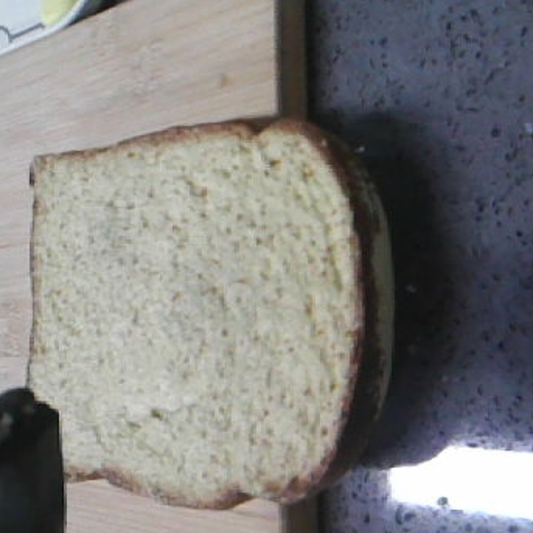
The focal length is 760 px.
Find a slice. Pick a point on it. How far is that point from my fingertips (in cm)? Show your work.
Where the fingertips would meet: pixel (310, 438), depth: about 11.7 cm
Slice: pixel (213, 266), depth: about 22.4 cm
Ahead = object depth - fingertip depth = 22.4 - 11.7 = 10.7 cm
Right of the fingertips: about -2.5 cm
Down from the fingertips: about -2.1 cm
Total distance = sqrt(ahead^2 + right^2 + down^2) = sqrt(10.7^2 + (-2.5)^2 + (-2.1)^2) = 11.2 cm
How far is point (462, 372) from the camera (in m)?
0.209
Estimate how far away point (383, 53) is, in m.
0.235
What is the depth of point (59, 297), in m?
0.271
